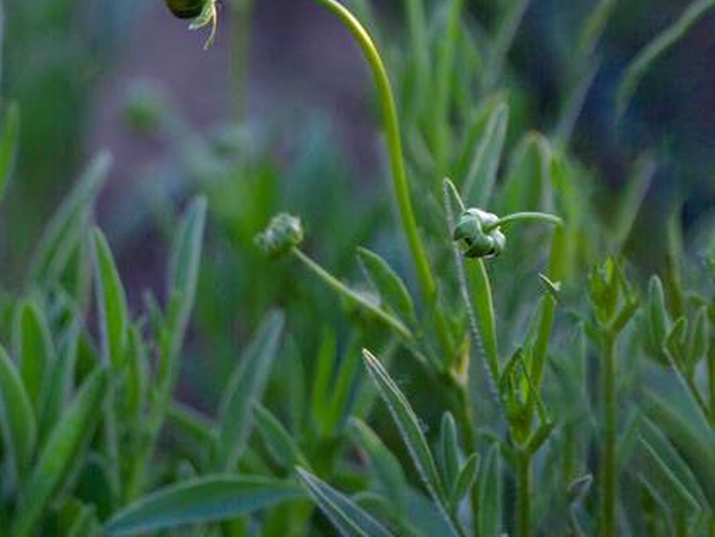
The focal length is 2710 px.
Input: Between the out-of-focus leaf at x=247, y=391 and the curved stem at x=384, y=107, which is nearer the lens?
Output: the curved stem
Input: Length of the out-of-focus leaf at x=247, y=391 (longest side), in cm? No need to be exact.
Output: about 3 cm
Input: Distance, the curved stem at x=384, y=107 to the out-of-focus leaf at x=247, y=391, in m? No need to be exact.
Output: about 0.08 m
